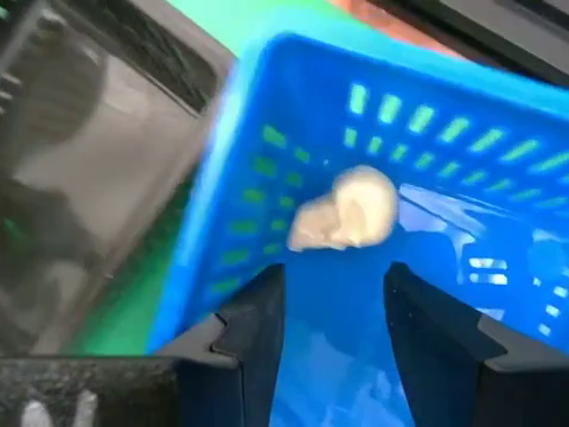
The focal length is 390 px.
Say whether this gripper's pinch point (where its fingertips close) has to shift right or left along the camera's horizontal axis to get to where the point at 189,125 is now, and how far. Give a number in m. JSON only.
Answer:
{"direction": "left", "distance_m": 0.047}

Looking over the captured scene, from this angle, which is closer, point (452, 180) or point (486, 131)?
point (486, 131)

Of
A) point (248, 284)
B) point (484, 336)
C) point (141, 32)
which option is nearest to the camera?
point (484, 336)

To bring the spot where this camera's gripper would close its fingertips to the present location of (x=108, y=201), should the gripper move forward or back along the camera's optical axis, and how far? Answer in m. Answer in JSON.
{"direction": "forward", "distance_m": 0.028}

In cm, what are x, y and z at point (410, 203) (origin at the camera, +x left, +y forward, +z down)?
(-3.9, 11.8, -0.3)

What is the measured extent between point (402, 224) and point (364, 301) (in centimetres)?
2.7

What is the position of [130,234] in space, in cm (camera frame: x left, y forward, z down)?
(5.3, 13.4, 0.7)

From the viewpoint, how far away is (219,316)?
0.07 meters

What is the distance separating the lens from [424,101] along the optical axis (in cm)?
7.7

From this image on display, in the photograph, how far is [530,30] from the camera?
108 mm

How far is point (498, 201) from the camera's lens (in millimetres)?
110

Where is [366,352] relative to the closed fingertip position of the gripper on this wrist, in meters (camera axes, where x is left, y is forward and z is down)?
(-0.011, 0.012, 0.025)

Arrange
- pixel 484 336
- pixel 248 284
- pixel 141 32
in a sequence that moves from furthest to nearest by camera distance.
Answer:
pixel 141 32 > pixel 248 284 > pixel 484 336

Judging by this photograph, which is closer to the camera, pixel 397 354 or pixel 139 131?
pixel 397 354

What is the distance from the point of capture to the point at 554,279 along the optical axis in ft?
0.36

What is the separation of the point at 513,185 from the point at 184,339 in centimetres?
9.0

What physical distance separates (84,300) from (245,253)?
78mm

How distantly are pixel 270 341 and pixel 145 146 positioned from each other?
0.09 metres

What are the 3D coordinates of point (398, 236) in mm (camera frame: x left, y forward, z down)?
(-36, 119, 7)

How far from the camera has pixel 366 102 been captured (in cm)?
8.5

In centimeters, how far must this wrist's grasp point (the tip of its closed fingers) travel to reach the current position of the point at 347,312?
1.9

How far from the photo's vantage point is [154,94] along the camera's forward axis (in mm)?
133

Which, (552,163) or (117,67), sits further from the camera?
(117,67)

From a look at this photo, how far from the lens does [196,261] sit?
7.7 cm

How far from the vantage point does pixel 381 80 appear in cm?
7.5

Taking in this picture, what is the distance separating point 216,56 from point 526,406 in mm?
124

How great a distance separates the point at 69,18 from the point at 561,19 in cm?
16.3
